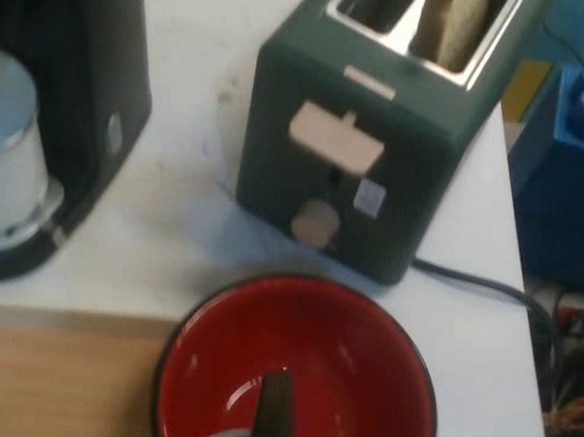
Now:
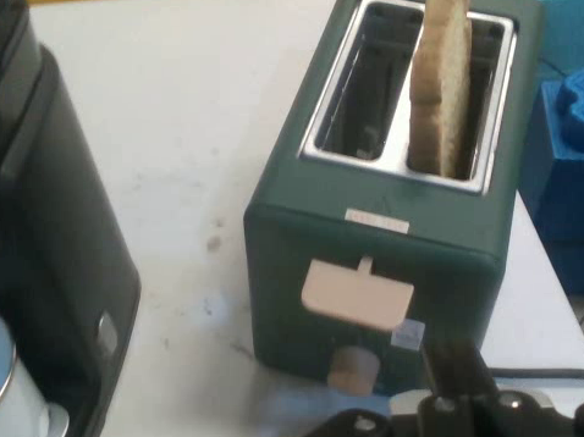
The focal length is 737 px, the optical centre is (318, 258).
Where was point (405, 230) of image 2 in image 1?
[390, 96]
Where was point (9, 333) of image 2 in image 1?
[35, 96]
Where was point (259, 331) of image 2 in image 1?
[245, 169]
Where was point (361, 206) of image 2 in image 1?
[359, 67]
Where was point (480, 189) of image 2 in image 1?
[465, 85]
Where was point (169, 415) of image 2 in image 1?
[148, 222]
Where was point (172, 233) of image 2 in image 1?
[190, 78]
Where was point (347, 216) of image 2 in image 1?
[346, 71]
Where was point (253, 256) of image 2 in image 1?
[258, 90]
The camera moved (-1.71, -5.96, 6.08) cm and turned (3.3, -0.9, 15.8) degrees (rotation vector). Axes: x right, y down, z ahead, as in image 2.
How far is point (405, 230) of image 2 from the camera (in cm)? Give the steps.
Same point in image 1: (390, 96)
Lens distortion: small
Without the rotation = (390, 96) rotated by (-3.3, 0.9, -15.8) degrees = (360, 124)
Disparity in y = 124 - 230 = -106 px
Pixels from centre = 124 - 258 = -134 px
Depth = (focal length · move down - pixels from centre · move ahead) / disparity = (737 · (-5.96) - (-134) · 6.08) / (-106) = (-4392.52 - (-814.72)) / (-106) = -3577.8 / (-106) = 33.8 cm
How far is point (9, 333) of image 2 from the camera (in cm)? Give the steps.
Same point in image 1: (35, 96)
Lens distortion: small
Without the rotation = (35, 96) rotated by (-3.3, 0.9, -15.8) degrees = (23, 220)
Disparity in y = 220 - 333 = -113 px
Pixels from centre = 220 - 258 = -38 px
Depth = (focal length · move down - pixels from centre · move ahead) / disparity = (737 · (-5.96) - (-38) · 6.08) / (-113) = (-4392.52 - (-231.04)) / (-113) = -4161.48 / (-113) = 36.8 cm
